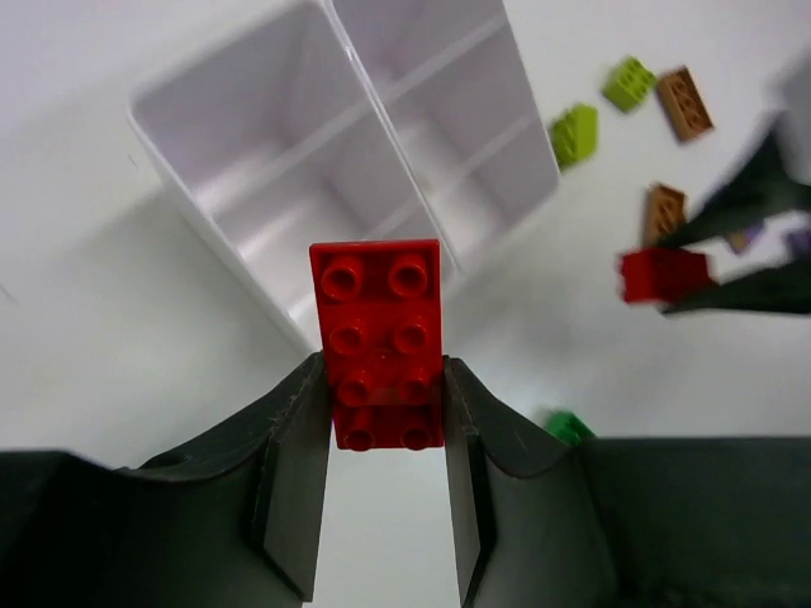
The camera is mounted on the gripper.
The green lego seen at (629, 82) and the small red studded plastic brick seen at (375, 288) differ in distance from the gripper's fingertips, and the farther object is the green lego.
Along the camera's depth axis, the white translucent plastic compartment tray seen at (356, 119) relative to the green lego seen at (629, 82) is closer.
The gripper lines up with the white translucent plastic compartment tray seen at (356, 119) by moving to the left.
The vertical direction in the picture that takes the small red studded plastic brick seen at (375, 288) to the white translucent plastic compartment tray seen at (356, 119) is up.
